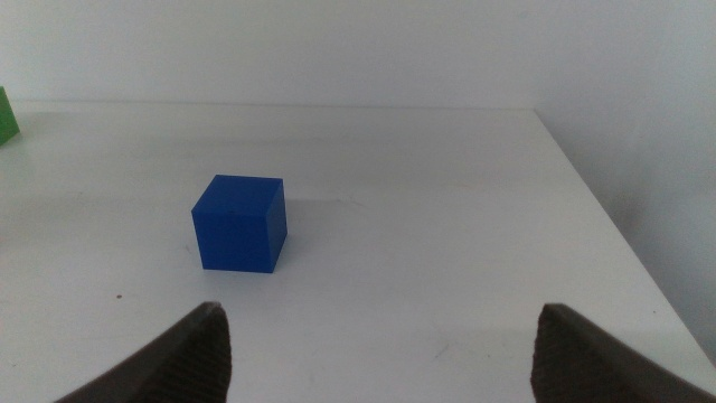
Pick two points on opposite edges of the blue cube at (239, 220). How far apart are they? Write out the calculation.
Actual size ≈ 6.9 cm
Opposite edges: (236, 271), (242, 176)
Size in the image = √((242 - 236)² + (271 - 176)²) = 95 px
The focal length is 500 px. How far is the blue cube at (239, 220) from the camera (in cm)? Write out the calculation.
Distance = focal length · actual size / size in the image = 500 · 6.9 / 95 = 36.3 cm
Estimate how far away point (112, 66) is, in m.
0.62
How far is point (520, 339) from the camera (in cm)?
31.1
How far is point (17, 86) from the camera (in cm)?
64.2
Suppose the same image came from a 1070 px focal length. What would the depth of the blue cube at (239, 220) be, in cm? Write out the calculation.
Distance = focal length · actual size / size in the image = 1070 · 6.9 / 95 = 77.7 cm
